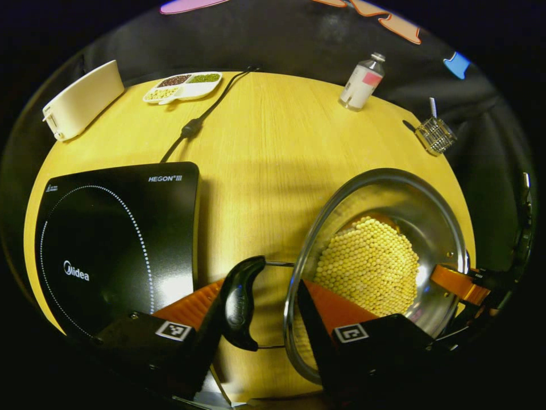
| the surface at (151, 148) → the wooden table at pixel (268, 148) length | 173 mm |
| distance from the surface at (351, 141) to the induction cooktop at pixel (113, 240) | 360 mm |
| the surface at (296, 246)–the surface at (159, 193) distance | 148 mm |
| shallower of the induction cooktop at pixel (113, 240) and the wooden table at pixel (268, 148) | the induction cooktop |
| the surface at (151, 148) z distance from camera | 210 mm |
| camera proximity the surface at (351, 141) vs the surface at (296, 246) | the surface at (296, 246) |
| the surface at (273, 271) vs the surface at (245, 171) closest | the surface at (273, 271) |
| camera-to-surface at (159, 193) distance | 135 mm |
